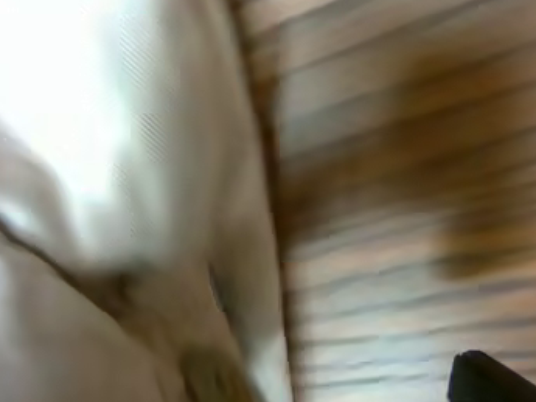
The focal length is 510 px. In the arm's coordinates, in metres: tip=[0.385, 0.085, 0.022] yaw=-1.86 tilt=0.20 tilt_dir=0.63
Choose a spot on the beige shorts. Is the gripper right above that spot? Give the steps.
Beige shorts: at (16, 194)
Spot straight below the gripper: (295, 298)
Error right in the image: about -0.068 m
Error up in the image: about 0.024 m
Image right, in the arm's axes = (cos(yaw), sin(yaw)) = (cos(-1.86), sin(-1.86)) = (-0.285, -0.958)
Image up, in the arm's axes = (-sin(yaw), cos(yaw)) = (0.958, -0.285)
Move = error right * image right + error up * image up = -0.068 * (-0.285, -0.958) + 0.024 * (0.958, -0.285) = (0.042, 0.058) m
New position = tip + move = (0.385, 0.085) + (0.042, 0.058) = (0.427, 0.143) m
Length of the move = sqrt(0.042^2 + 0.058^2) = 0.072 m
Lined up (within 0.02 m)? 0.072 >= 0.02, so no
